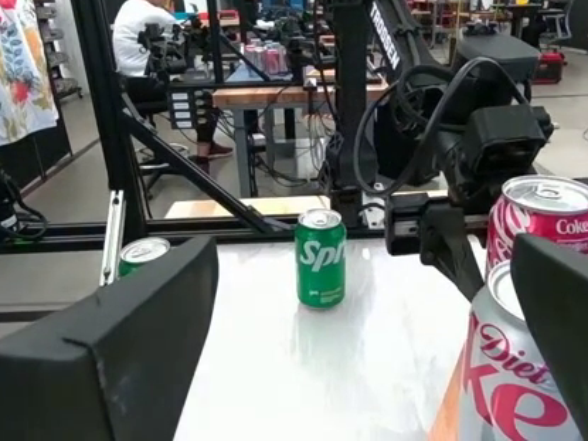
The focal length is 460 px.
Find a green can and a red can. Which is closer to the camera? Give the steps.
Green can: at (320, 229), depth ≈ 57.1 cm
Red can: at (547, 206), depth ≈ 26.7 cm
Depths: 26.7 < 57.1
Closer to the camera: red can
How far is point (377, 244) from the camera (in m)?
0.799
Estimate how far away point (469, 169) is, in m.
0.355
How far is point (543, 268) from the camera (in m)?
0.092
